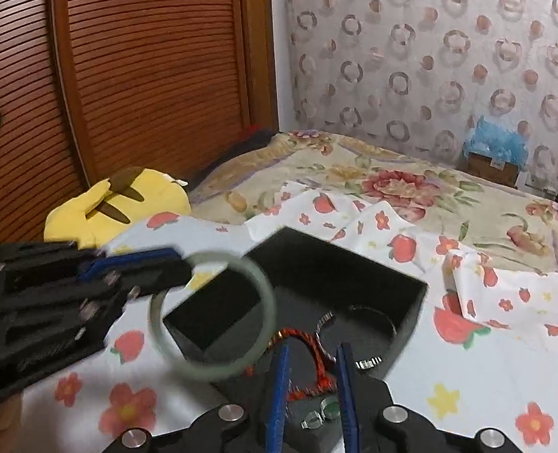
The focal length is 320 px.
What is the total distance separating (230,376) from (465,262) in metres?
0.564

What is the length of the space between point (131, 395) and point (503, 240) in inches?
37.53

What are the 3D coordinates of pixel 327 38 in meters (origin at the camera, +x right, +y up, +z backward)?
(0.276, 1.258, -1.815)

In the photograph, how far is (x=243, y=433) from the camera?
6.8 cm

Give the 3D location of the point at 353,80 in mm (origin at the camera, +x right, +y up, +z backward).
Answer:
(455, 973, -1881)

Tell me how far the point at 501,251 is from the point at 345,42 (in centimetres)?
164.9

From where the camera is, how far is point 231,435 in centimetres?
6.6

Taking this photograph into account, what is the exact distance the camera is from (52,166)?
71.8 centimetres

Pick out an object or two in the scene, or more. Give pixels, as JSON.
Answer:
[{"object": "red braided cord bracelet", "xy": [315, 365]}]

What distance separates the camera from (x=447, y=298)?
21.77 inches

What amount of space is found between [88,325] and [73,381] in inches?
7.37

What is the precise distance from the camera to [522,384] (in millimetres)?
163

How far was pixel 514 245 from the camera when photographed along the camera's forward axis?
730 millimetres

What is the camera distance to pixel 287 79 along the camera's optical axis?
2136 millimetres

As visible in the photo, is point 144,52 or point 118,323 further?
point 144,52

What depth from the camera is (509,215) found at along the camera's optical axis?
850 millimetres

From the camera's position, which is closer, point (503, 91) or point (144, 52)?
point (144, 52)

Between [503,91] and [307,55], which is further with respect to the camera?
[307,55]
